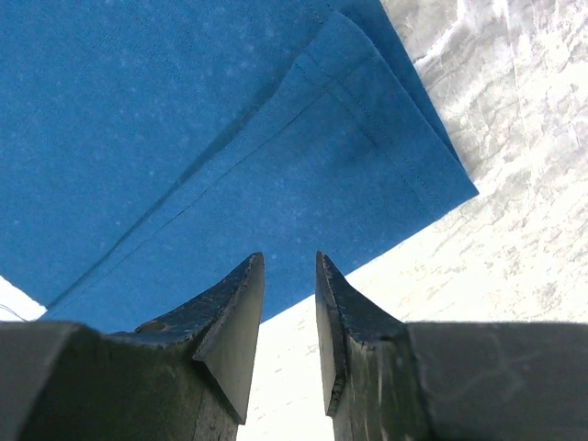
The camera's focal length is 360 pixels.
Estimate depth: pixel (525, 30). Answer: 0.159 meters
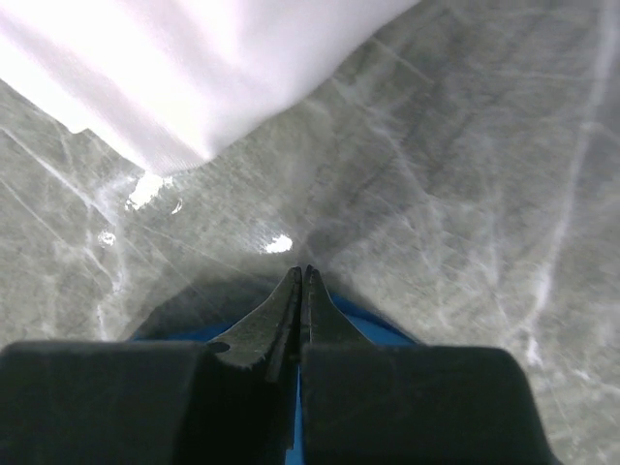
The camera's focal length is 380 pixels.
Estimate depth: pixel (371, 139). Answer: 0.123 meters
